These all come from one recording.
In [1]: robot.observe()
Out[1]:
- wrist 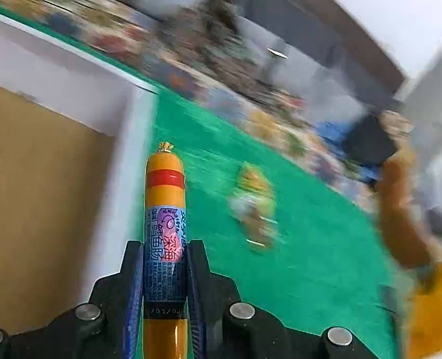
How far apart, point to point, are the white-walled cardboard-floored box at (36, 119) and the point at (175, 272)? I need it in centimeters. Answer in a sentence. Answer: A string stretched from the white-walled cardboard-floored box at (36, 119) to the point at (175, 272) would measure 38.4 centimeters.
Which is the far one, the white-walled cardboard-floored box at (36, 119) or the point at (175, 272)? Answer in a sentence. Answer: Comparing the white-walled cardboard-floored box at (36, 119) with the point at (175, 272), the object at greater depth is the white-walled cardboard-floored box at (36, 119).
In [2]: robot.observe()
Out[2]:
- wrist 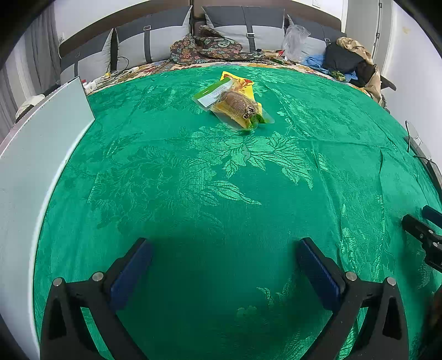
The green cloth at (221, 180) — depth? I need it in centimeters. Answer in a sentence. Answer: The z-distance from the camera to the green cloth at (221, 180) is 14.7 centimeters.
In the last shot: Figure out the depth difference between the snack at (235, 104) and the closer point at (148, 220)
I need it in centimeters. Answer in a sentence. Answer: The depth of the snack at (235, 104) exceeds that of the point at (148, 220) by 6.5 centimeters.
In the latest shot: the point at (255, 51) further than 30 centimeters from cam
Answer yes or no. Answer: yes
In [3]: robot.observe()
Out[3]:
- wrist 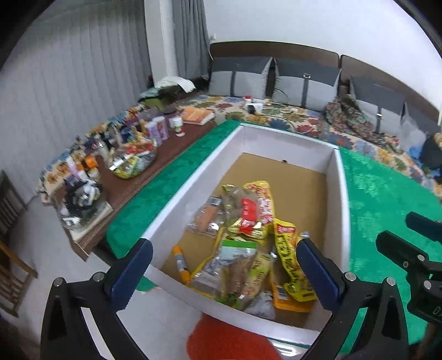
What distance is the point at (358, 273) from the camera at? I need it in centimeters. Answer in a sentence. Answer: The point at (358, 273) is at a depth of 24.4 centimeters.
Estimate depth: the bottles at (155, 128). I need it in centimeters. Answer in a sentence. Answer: Measured from the camera, the bottles at (155, 128) are 72.7 centimeters away.
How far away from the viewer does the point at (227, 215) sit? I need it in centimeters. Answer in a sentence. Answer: The photo places the point at (227, 215) at a depth of 34.1 centimeters.
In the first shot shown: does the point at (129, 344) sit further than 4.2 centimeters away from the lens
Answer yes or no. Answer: yes
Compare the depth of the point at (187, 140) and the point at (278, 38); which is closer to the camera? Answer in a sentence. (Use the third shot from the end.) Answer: Between the point at (187, 140) and the point at (278, 38), the lens is nearest to the point at (187, 140).
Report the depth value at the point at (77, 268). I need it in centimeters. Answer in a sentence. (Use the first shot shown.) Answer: From the lens, the point at (77, 268) is about 30.2 centimeters away.
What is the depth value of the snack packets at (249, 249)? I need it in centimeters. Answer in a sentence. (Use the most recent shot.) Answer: The camera is separated from the snack packets at (249, 249) by 28.6 centimeters.
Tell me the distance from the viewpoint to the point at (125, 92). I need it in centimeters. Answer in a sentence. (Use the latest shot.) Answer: The camera is separated from the point at (125, 92) by 218.8 centimeters.
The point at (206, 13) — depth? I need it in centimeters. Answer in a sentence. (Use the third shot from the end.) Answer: The camera's distance to the point at (206, 13) comes out to 126.8 centimeters.
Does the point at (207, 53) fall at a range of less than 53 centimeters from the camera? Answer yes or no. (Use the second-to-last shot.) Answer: no
